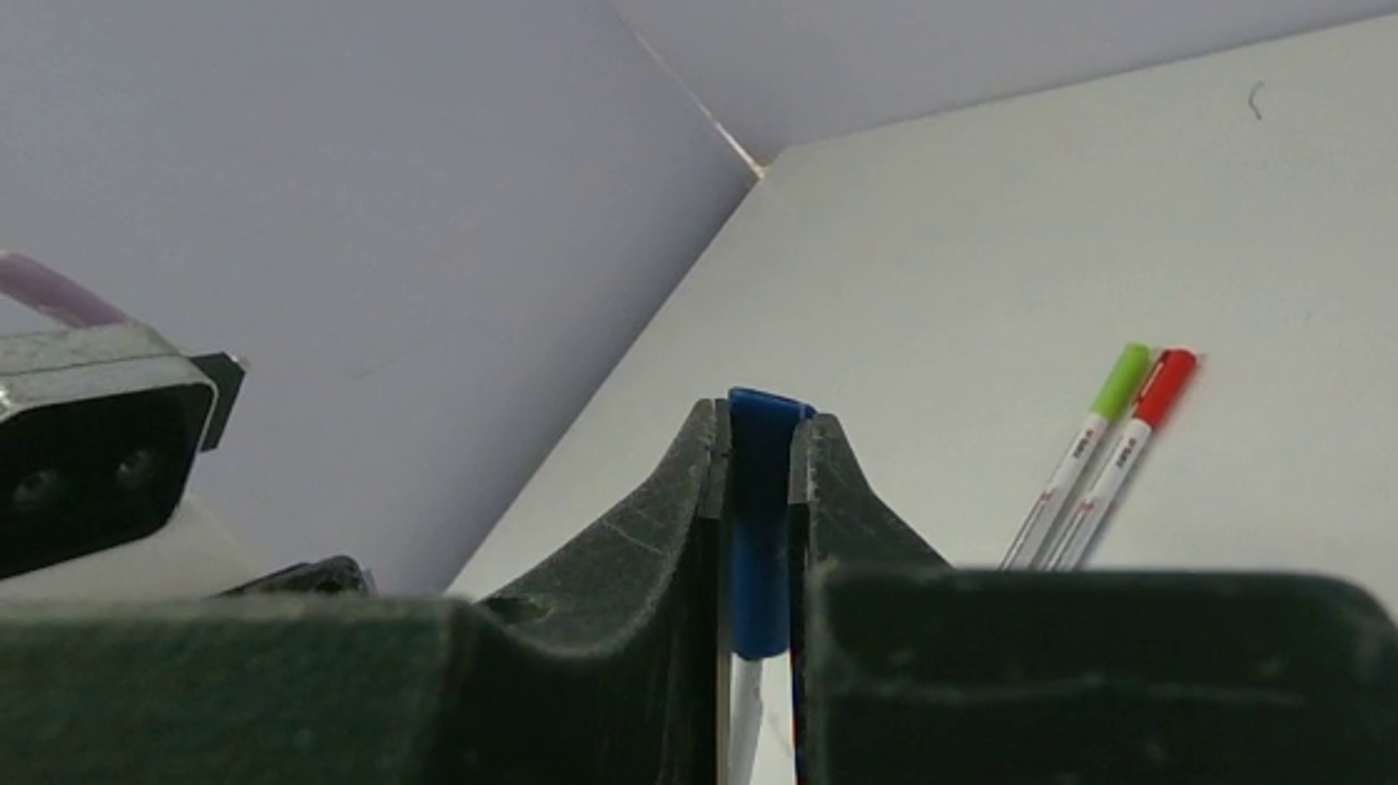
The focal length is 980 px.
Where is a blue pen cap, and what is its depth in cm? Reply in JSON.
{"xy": [766, 419], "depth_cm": 14.7}
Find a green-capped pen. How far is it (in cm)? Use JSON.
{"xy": [1132, 362], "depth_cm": 45.4}
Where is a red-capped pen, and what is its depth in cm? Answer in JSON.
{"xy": [1065, 549], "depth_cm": 40.9}
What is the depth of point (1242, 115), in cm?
54.3
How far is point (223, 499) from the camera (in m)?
0.682
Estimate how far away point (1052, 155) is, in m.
0.636
